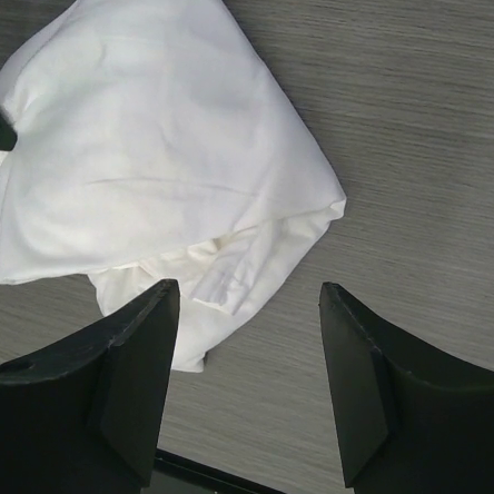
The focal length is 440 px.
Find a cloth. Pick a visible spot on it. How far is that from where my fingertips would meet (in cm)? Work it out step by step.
Where the fingertips would meet: at (247, 289), depth ≈ 14.9 cm
Cloth: at (166, 159), depth ≈ 26.3 cm
Forward = object depth - fingertip depth = 26.3 - 14.9 = 11.4 cm
Right of the fingertips ≈ -5.1 cm
Down from the fingertips ≈ -6.4 cm
Total distance = √(forward² + right² + down²) = √(11.4² + (-5.1)² + (-6.4)²) = 14.0 cm
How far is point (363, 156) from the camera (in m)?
0.285
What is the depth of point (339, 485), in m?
0.321
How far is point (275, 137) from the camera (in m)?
0.262
